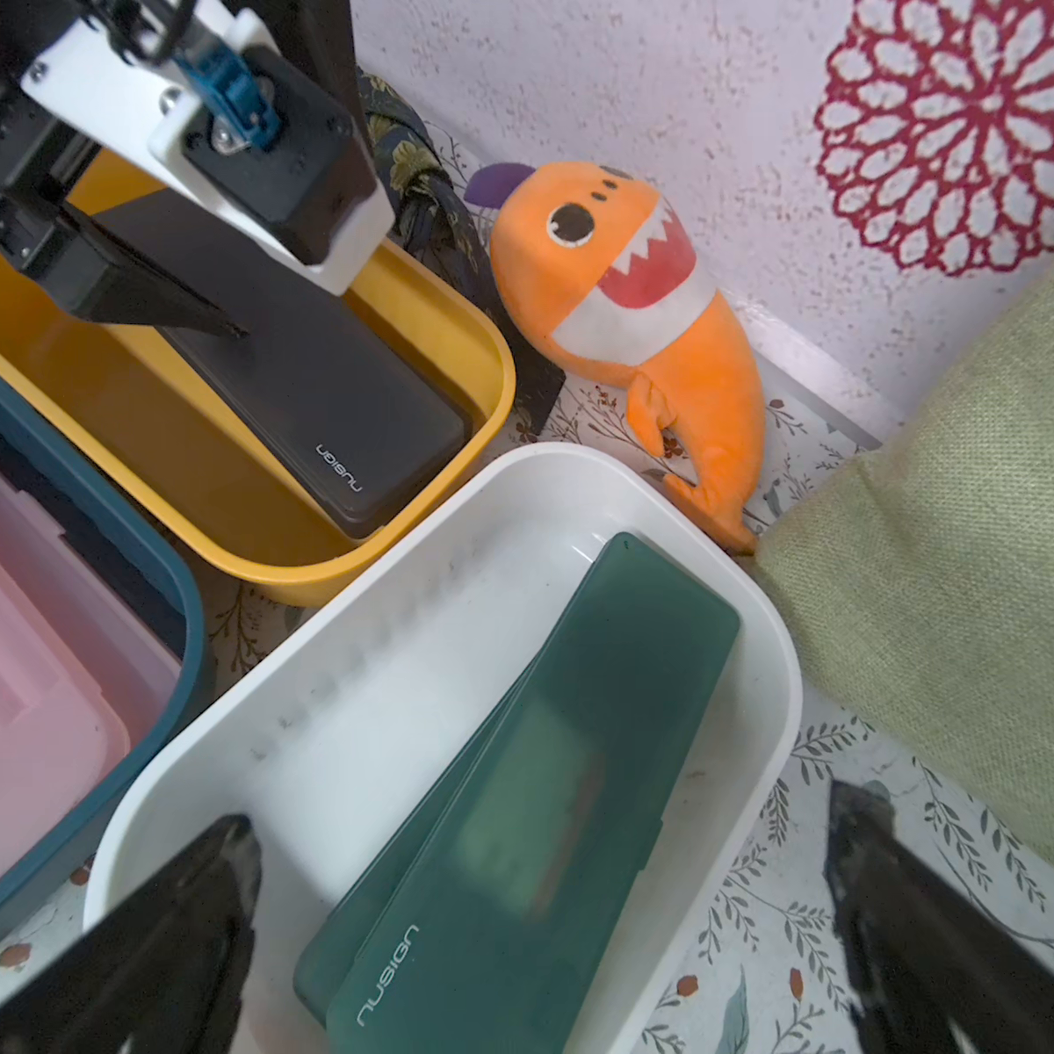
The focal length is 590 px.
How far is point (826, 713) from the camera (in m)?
0.315
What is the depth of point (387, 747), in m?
0.260
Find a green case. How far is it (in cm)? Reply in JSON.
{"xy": [472, 971], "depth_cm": 19.1}
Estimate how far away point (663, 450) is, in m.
0.342
